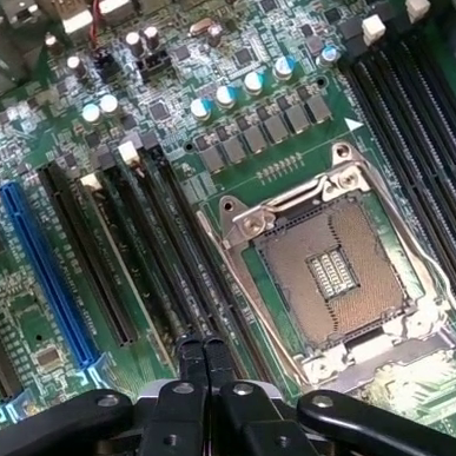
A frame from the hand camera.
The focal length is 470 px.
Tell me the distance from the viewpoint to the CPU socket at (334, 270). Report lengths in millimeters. 205 mm from the camera.
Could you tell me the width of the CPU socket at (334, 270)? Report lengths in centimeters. 7.6 cm
